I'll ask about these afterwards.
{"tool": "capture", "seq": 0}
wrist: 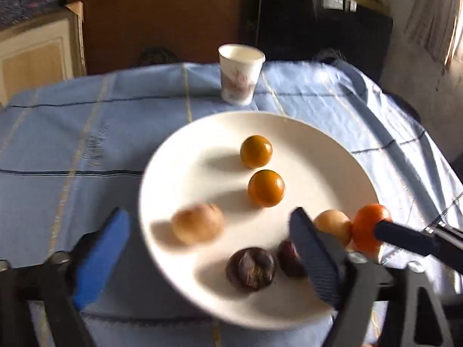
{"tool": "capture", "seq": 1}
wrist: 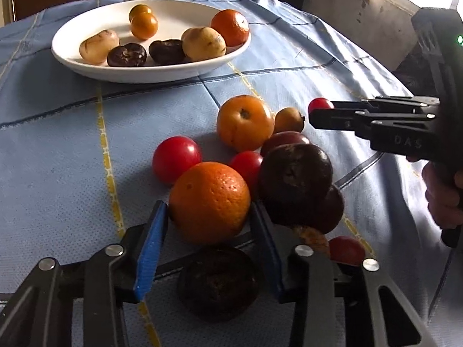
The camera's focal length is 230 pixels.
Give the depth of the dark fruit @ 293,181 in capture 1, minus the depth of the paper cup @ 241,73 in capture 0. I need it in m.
-0.217
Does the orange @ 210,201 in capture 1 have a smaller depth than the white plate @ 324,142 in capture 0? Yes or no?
yes
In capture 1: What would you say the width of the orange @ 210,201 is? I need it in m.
0.043
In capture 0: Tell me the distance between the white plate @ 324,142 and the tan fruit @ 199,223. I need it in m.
0.201
